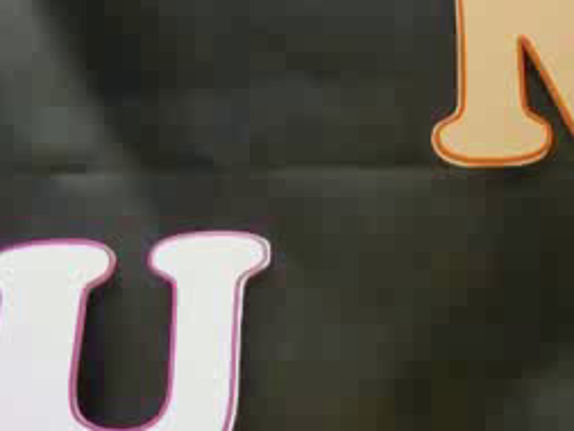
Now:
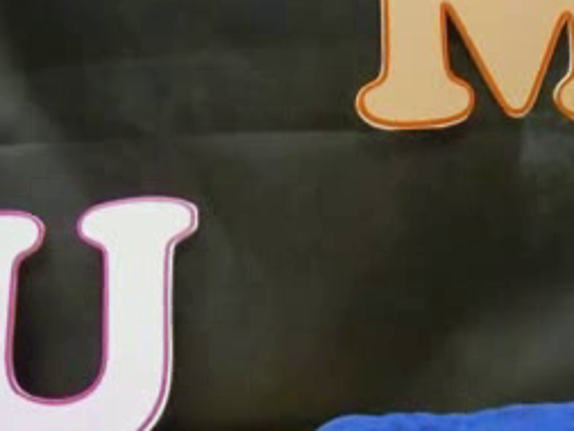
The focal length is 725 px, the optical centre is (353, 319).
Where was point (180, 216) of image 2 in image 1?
[252, 251]
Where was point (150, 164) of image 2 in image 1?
[223, 198]
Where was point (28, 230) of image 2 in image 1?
[99, 259]
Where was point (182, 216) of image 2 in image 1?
[254, 251]
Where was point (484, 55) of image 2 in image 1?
[561, 91]
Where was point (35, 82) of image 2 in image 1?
[110, 111]
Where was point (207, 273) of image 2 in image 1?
[278, 310]
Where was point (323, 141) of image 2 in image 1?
[398, 178]
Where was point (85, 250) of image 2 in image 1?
[155, 282]
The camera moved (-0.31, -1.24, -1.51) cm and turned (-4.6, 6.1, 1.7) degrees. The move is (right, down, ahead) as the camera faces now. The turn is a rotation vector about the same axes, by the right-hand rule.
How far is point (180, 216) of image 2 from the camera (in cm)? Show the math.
Same point in image 1: (252, 251)
Lens distortion: too large to triangulate
Depth ≈ 63.3 cm
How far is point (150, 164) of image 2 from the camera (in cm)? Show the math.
Same point in image 1: (223, 198)
Lens distortion: too large to triangulate
Depth ≈ 62.9 cm
